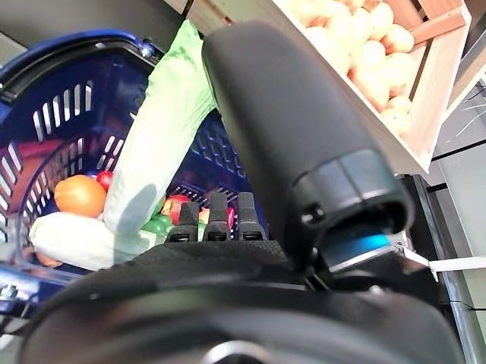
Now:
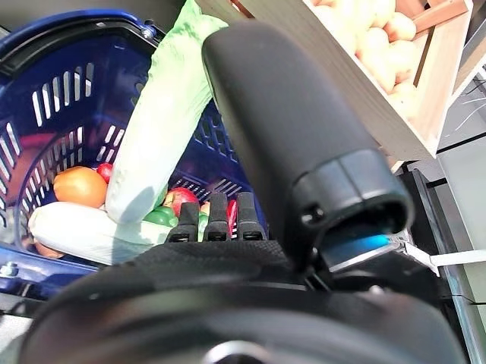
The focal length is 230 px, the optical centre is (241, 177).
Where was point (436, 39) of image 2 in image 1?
[433, 51]
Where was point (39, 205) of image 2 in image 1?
[40, 214]
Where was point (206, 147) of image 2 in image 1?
[204, 158]
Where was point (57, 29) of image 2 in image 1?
[57, 53]
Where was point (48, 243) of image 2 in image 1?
[48, 252]
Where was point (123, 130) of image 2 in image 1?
[122, 141]
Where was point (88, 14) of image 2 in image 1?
[88, 36]
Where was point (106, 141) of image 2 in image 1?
[106, 150]
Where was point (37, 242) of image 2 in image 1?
[37, 251]
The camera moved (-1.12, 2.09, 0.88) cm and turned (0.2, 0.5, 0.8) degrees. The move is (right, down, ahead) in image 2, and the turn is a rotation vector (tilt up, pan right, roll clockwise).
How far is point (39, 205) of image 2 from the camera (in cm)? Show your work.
In image 1: (40, 214)
Lens distortion: small
With the camera's turn undone = (40, 214) rotated by (-0.2, -0.5, -0.8) degrees = (37, 218)
Disparity in y = 218 − 205 = 13 px
Pixels from centre = 218 − 177 = 41 px
Depth = (focal length × move down − pixels from centre × move ahead) / disparity = (230 × 2.09 − 41 × 0.88) / 13 = (480.7 − 36.08) / 13 = 444.62 / 13 = 34.2 cm
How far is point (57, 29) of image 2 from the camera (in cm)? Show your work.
In image 1: (57, 53)
Lens distortion: small
With the camera's turn undone = (57, 53) rotated by (-0.2, -0.5, -0.8) degrees = (52, 56)
Disparity in y = 56 − 29 = 27 px
Pixels from centre = 56 − 177 = -121 px
Depth = (focal length × move down − pixels from centre × move ahead) / disparity = (230 × 2.09 − (-121) × 0.88) / 27 = (480.7 − (-106.48)) / 27 = 587.18 / 27 = 21.7 cm
